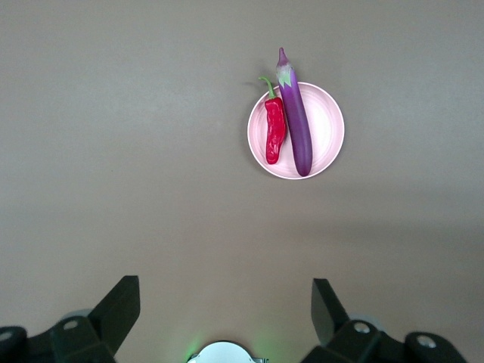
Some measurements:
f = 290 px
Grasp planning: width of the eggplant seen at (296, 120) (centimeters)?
4
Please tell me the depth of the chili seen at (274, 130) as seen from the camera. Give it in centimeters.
60
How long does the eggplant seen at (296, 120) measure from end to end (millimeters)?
257
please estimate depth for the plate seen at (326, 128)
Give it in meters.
0.62
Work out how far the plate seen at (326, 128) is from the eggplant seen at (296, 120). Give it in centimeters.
8
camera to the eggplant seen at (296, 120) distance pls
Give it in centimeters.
58
